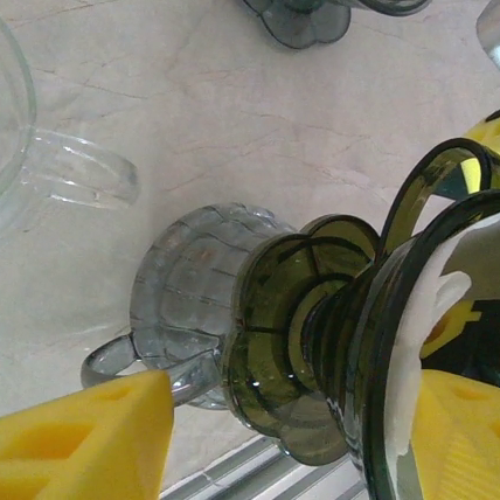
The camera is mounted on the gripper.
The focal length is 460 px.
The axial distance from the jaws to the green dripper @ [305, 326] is 0.066 metres.
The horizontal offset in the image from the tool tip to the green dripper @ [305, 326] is 0.006 metres to the right.
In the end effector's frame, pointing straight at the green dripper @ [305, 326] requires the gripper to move down.
